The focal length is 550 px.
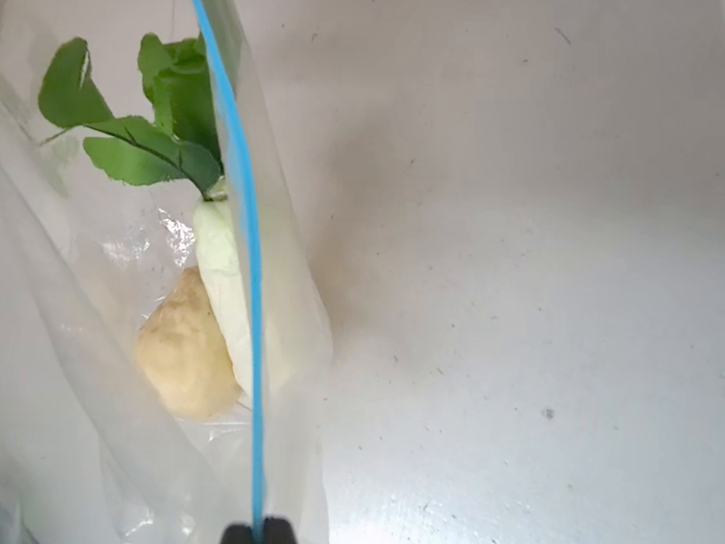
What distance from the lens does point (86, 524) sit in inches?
15.57

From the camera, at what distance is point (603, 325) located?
0.856ft

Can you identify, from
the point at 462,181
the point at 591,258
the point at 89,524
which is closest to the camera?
the point at 591,258

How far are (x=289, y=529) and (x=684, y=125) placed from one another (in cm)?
23.7

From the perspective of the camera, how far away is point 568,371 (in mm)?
265

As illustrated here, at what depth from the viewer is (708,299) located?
0.807 feet

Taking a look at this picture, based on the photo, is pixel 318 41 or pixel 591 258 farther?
pixel 318 41

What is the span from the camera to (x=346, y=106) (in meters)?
0.328

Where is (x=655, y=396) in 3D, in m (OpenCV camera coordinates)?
(0.113, 0.045, 0.251)

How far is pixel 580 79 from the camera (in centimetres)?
27.3

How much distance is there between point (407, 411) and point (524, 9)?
196mm

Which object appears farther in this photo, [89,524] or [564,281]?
[89,524]

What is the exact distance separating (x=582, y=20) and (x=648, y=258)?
0.107 metres

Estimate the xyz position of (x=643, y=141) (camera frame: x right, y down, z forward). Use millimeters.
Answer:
(116, -53, 260)

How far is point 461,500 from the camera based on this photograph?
0.280m

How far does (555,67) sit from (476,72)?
1.43 inches

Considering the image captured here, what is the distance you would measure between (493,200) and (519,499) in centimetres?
12.8

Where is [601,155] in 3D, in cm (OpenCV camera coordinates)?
(10.2, -4.9, 26.7)

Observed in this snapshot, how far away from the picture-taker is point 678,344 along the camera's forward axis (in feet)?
0.817

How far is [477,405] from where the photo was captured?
0.280 metres

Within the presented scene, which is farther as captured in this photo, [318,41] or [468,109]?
[318,41]

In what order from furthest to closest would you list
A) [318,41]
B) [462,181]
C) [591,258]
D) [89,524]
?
1. [89,524]
2. [318,41]
3. [462,181]
4. [591,258]

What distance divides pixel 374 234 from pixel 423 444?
104mm
